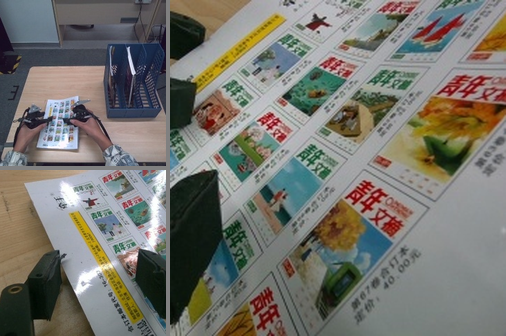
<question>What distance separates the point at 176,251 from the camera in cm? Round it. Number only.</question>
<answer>6</answer>
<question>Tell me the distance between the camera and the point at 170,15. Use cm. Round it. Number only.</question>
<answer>16</answer>
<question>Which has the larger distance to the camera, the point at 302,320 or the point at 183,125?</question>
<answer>point at 183,125</answer>
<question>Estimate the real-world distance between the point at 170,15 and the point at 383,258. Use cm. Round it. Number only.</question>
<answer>17</answer>
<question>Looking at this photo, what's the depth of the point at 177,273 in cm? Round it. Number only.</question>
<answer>6</answer>
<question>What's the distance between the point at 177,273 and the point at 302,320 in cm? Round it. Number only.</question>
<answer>3</answer>
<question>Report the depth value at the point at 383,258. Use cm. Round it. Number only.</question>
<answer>7</answer>
